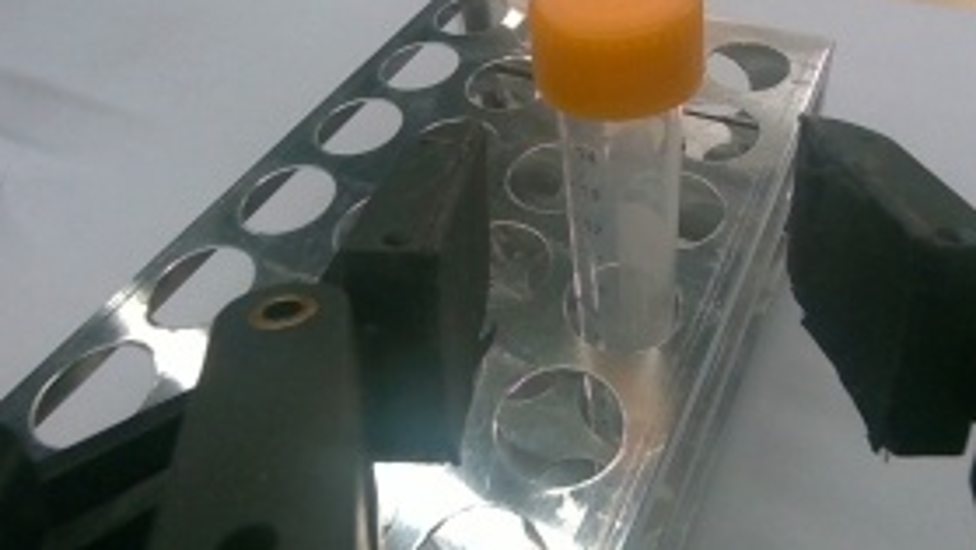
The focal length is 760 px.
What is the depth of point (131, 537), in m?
0.063
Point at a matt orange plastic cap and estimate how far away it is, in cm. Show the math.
Location: (617, 12)
Endpoints: (533, 38), (701, 38)
Size in the image = 701 − 533 = 168 px
True size ≈ 2.0 cm
Distance from the camera = focal length × true size ÷ size in the image = 760 × 2.0 ÷ 168 = 9.0 cm
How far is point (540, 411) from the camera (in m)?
0.112
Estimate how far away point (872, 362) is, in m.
0.086
